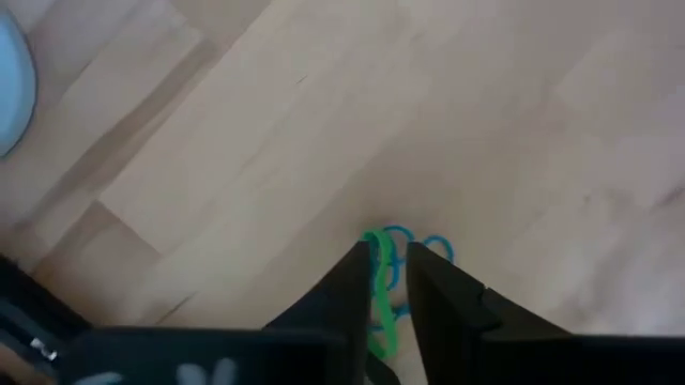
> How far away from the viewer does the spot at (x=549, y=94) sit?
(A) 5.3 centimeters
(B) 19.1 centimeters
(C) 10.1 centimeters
B
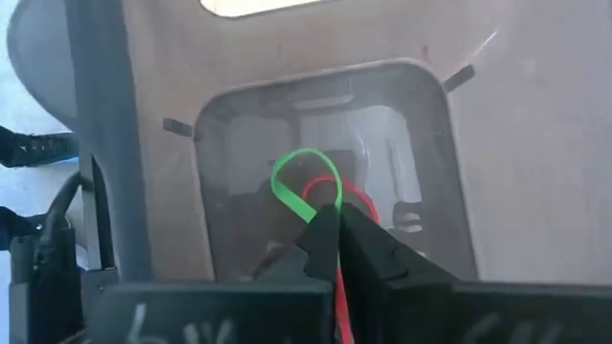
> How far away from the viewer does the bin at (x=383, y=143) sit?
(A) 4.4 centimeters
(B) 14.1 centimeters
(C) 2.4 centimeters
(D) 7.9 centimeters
B
